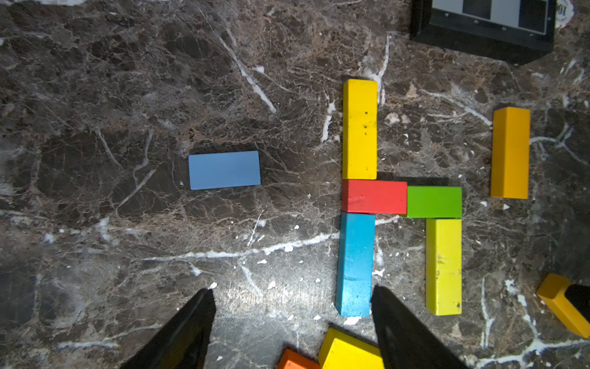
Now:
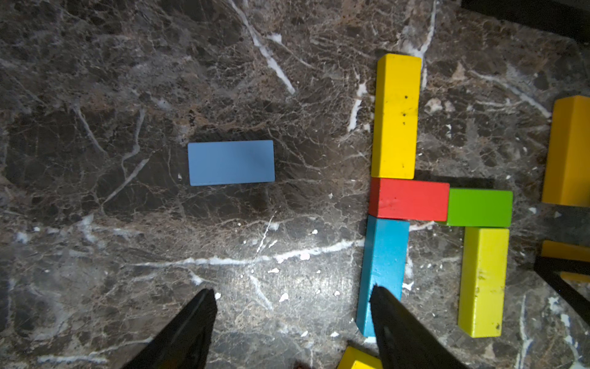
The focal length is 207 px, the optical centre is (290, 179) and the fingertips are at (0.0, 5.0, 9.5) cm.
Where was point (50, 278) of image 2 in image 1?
[71, 273]
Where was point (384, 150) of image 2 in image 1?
[350, 156]
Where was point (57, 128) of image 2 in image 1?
[80, 146]
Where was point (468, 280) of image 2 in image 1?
[430, 265]
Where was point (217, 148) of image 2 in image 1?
[212, 158]
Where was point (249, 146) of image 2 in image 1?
[239, 156]
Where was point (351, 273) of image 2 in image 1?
[329, 262]
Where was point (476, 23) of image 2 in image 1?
[422, 52]
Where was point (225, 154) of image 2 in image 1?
[219, 163]
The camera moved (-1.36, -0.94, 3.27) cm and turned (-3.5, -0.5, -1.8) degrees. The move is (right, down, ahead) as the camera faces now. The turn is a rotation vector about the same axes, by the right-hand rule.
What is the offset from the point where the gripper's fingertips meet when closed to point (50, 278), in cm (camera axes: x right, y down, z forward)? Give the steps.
In image 1: (71, 273)
Lens distortion: small
Corrected for the turn = (71, 273) rotated by (3.5, 0.5, 1.8) degrees = (77, 251)
Shift in x = 77 - 50 = 27 px
Pixels from centre = 77 - 290 = -213 px
Depth = (focal length * move right - pixels from centre * move ahead) / shift = (207 * (-1.36) - (-213) * 3.27) / 27 = (-281.52 - (-696.51)) / 27 = 414.99 / 27 = 15.4 cm
Right of the camera ≈ -17.9 cm
Down from the camera ≈ 6.9 cm
Offset = (right, down, depth) - fingertips = (-17.9, 6.9, 15.4) - (0.0, 5.0, 9.5) = (-17.9, 1.9, 5.9) cm
Between the fingers? no
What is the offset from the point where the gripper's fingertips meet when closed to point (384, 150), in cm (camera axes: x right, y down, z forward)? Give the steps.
In image 1: (350, 156)
Lens distortion: small
Corrected for the turn = (350, 156) rotated by (3.5, 0.5, 1.8) degrees = (353, 145)
Shift in x = 353 - 384 = -31 px
Pixels from centre = 353 - 290 = 63 px
Depth = (focal length * move right - pixels from centre * move ahead) / shift = (207 * (-1.36) - 63 * 3.27) / (-31) = (-281.52 - 206.01) / (-31) = -487.53 / (-31) = 15.7 cm
Right of the camera ≈ 7.2 cm
Down from the camera ≈ -2.0 cm
Offset = (right, down, depth) - fingertips = (7.2, -2.0, 15.7) - (0.0, 5.0, 9.5) = (7.2, -7.0, 6.2) cm
Between the fingers? no
